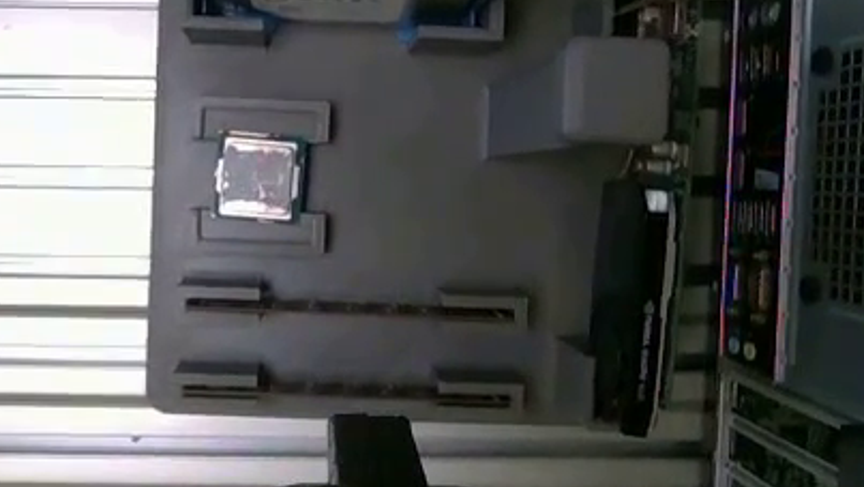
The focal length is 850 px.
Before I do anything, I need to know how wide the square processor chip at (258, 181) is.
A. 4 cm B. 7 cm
A
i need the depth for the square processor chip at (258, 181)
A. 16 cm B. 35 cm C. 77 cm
B
